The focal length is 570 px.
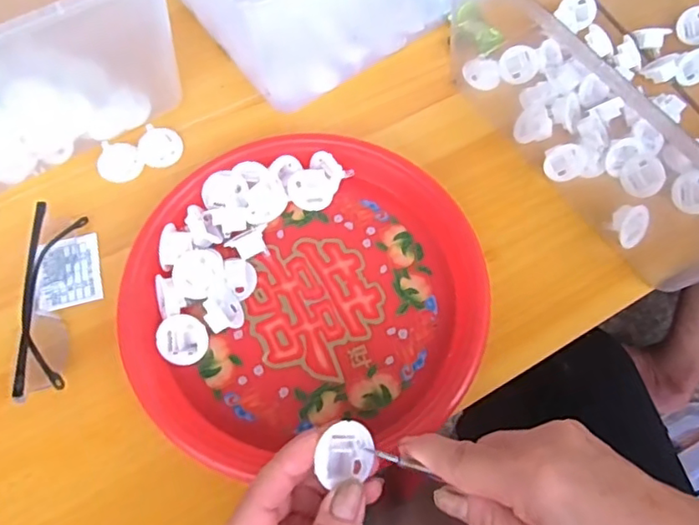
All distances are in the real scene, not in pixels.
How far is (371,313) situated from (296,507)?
0.469 feet

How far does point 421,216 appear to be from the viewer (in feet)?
1.389

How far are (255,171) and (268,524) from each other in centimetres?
24.2

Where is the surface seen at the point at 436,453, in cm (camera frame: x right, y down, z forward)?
(4.2, 9.2, 27.6)

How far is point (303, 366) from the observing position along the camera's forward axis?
388mm

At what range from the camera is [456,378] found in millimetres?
373

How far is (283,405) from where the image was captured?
378mm

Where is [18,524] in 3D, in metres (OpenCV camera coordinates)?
(-0.194, 0.154, 0.354)

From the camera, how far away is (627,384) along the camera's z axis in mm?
494

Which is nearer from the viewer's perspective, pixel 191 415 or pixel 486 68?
pixel 191 415

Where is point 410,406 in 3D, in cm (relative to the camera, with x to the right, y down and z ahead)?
(4.0, 9.3, 37.2)

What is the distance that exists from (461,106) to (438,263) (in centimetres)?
14.2

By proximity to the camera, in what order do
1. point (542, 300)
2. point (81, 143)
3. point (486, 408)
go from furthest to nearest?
point (486, 408), point (81, 143), point (542, 300)

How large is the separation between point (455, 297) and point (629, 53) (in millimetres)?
268

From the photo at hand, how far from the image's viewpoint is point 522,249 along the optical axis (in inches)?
16.51

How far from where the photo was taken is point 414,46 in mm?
483

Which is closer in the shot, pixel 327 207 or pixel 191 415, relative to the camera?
pixel 191 415

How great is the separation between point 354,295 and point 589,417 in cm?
23.5

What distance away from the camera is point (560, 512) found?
228mm

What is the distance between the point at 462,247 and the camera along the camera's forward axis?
0.402 m

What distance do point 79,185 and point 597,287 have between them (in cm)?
39.3

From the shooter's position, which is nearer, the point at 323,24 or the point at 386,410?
the point at 386,410

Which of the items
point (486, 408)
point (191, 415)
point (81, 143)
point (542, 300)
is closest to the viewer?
point (191, 415)
